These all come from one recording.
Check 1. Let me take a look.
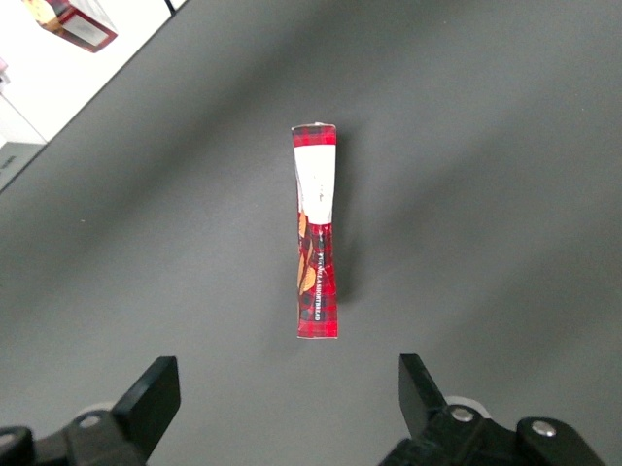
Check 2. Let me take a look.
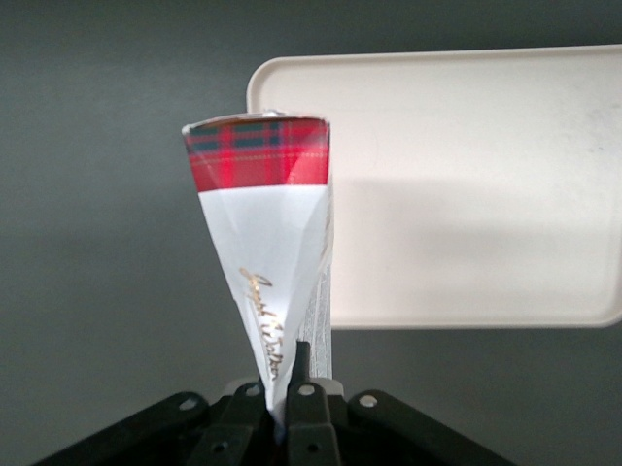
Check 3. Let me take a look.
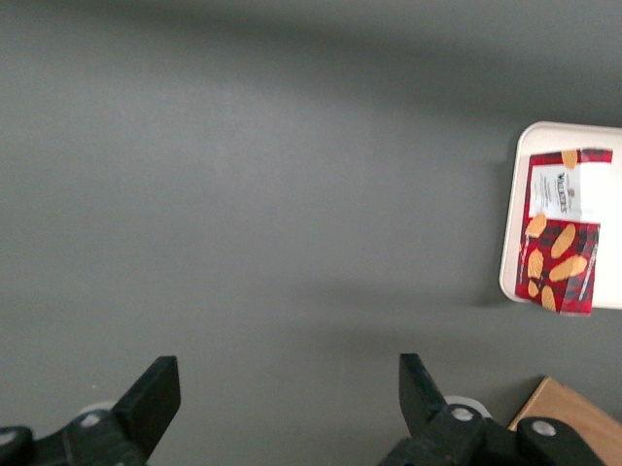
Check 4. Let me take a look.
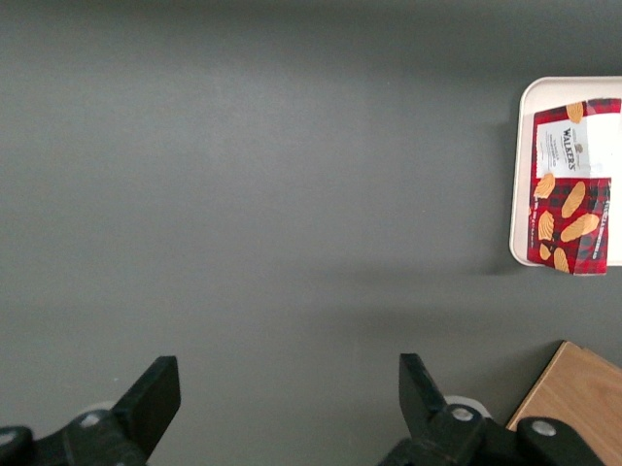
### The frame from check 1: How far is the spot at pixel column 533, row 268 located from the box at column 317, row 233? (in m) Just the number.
0.292

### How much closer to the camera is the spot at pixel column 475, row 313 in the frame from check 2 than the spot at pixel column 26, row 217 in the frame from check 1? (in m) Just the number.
0.087

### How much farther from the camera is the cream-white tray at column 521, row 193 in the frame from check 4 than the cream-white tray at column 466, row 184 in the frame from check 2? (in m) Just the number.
0.179

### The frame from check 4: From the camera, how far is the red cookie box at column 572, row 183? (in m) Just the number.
0.471

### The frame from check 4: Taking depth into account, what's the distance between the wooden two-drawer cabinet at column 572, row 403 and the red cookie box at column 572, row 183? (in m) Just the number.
0.296

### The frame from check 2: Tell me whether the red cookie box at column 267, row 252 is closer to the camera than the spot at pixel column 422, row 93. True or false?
true

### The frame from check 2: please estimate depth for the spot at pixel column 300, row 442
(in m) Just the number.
0.086

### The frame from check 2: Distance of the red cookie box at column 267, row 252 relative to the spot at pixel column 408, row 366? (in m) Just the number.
0.333

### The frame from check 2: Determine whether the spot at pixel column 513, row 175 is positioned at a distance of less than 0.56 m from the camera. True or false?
true

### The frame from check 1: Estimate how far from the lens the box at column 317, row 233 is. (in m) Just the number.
0.357

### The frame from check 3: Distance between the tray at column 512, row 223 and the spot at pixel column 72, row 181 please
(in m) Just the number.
0.648

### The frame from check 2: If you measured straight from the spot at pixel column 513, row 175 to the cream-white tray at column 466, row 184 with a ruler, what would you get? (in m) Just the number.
0.044

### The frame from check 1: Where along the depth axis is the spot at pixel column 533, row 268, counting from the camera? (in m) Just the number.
0.464

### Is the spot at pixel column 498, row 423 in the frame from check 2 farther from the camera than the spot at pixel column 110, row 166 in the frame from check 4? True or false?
false

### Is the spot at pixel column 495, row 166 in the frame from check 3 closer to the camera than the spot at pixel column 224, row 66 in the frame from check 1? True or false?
false

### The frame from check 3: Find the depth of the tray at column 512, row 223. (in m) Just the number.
0.560

